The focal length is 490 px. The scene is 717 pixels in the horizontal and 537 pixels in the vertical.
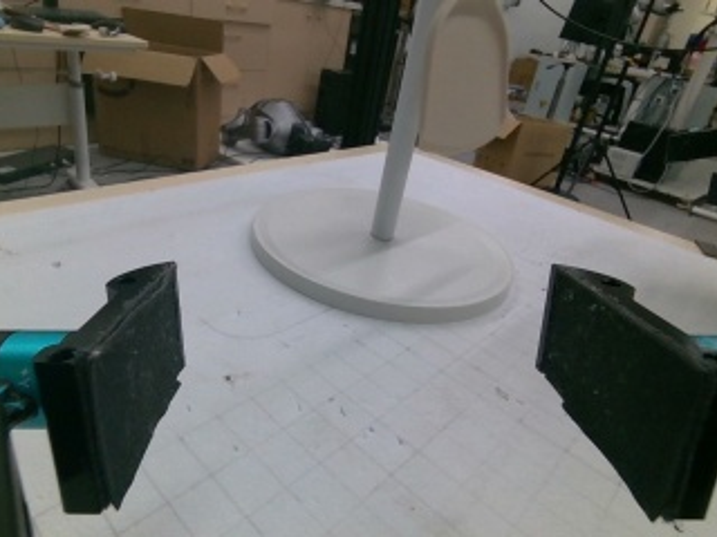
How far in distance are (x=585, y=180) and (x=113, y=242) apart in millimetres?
3613

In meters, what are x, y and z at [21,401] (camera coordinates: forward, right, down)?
(0.067, -0.050, 0.020)

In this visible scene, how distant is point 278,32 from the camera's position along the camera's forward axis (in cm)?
273.9

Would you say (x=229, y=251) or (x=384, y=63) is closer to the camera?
(x=229, y=251)

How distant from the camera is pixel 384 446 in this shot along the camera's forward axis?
218 mm

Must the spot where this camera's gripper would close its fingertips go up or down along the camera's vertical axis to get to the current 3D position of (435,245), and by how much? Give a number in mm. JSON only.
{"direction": "up", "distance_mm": 25}

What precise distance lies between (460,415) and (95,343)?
210 mm

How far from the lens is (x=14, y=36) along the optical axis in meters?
1.083

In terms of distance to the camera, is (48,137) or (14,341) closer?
(14,341)

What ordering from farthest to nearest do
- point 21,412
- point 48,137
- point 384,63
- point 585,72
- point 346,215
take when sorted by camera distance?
point 585,72 → point 48,137 → point 384,63 → point 346,215 → point 21,412

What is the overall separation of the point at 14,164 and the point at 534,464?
86.38 inches

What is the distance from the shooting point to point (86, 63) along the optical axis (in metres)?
1.759

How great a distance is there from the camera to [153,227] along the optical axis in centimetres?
36.2

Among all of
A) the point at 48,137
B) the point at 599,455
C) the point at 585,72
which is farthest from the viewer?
the point at 585,72

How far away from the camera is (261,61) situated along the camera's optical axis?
2722mm

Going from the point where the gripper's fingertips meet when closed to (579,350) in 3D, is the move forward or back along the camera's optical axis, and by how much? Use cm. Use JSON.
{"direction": "back", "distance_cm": 2.2}

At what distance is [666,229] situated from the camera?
2891 millimetres

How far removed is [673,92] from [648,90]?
5.76 inches

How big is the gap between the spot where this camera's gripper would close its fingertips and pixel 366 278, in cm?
21.4

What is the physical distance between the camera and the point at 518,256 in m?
0.440

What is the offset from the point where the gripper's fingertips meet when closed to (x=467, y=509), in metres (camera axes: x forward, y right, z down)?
(0.086, 0.043, 0.090)

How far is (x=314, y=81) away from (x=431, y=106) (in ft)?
9.953

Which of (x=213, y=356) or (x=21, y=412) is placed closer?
(x=21, y=412)

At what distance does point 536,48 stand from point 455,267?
4.201 metres

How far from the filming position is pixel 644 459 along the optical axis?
0.248ft

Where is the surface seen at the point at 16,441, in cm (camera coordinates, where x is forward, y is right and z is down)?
(17.9, -13.5, 6.9)

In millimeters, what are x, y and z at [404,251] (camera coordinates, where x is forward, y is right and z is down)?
(377, 34, -13)
